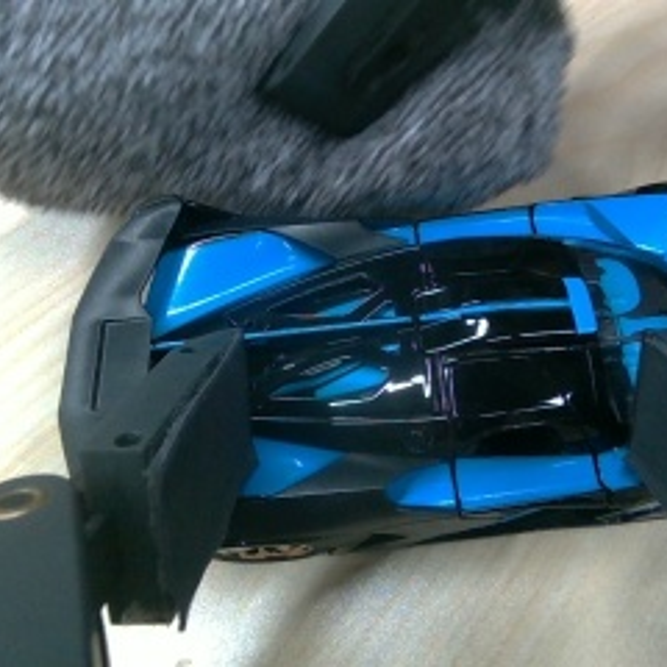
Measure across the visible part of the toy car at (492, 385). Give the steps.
Physical span ≈ 6.4 cm
Opposite edges: (474, 214), (509, 531)
Apparent span = √((509 - 474)² + (531 - 214)²) = 319 px
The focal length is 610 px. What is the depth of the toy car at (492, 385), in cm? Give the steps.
Distance from the camera = focal length × physical span / apparent span = 610 × 6.4 / 319 = 12.2 cm
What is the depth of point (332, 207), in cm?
12.8
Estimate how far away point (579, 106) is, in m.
0.180
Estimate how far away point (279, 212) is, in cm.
12.8
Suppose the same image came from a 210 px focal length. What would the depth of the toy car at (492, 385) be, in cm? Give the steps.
Distance from the camera = focal length × physical span / apparent span = 210 × 6.4 / 319 = 4.2 cm
